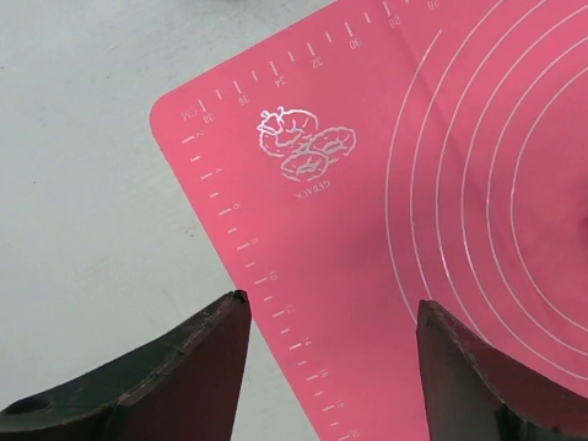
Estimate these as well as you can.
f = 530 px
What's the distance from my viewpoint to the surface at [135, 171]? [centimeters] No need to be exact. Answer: Approximately 27 cm
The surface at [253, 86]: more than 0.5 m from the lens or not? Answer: Nope
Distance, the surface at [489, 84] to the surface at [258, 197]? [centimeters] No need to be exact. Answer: Approximately 12 cm
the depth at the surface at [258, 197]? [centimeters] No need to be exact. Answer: Approximately 27 cm
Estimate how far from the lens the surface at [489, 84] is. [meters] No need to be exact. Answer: Approximately 0.24 m
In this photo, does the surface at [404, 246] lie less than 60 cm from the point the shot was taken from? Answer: Yep
